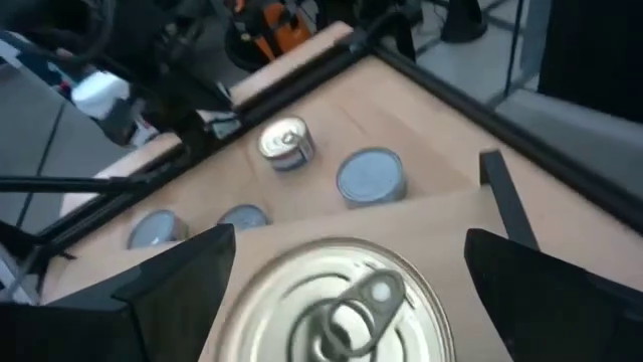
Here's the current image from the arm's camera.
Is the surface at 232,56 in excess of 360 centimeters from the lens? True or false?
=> false
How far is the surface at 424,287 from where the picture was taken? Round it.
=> Maybe 11 centimeters.
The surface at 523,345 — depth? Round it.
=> Close to 8 centimeters.
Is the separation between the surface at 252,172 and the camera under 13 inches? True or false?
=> false
